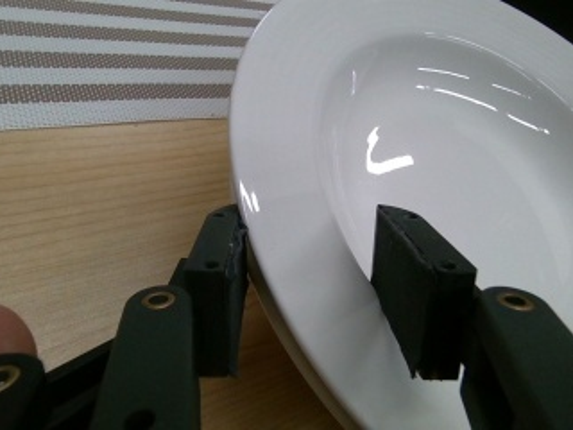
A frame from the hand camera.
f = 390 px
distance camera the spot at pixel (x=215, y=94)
205 millimetres
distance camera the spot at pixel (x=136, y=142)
166 millimetres
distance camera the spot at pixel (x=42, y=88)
163 millimetres
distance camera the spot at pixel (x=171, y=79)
198 millimetres
